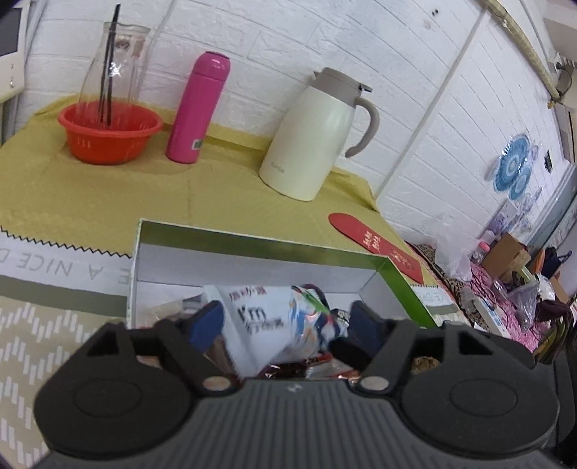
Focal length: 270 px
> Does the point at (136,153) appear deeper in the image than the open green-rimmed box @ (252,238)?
yes
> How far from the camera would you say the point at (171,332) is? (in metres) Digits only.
0.084
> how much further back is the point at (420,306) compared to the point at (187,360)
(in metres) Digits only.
0.203
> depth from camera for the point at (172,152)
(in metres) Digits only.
0.409
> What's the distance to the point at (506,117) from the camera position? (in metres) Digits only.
0.712
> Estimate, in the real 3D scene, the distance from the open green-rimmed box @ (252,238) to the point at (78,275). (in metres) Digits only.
0.164
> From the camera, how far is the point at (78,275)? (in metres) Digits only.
0.176
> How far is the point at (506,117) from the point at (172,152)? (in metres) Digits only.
1.107
